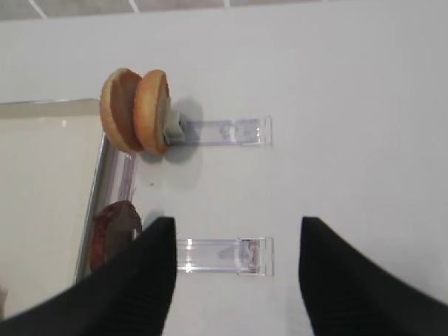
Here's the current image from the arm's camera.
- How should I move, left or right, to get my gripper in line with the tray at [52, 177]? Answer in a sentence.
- Aligning the TCP with the tray at [52, 177] requires a shift to the left.
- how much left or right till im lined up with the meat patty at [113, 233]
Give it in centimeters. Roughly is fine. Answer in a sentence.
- The left-right offset of the meat patty at [113, 233] with respect to the end effector is 11 cm left.
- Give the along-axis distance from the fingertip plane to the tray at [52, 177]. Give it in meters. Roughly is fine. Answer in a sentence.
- The remaining forward travel before the fingers are even with the tray at [52, 177] is 0.30 m.
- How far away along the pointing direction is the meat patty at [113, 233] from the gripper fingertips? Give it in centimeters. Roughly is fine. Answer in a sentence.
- The meat patty at [113, 233] lies ahead of the gripper tips, along the gripper axis, by 17 cm.
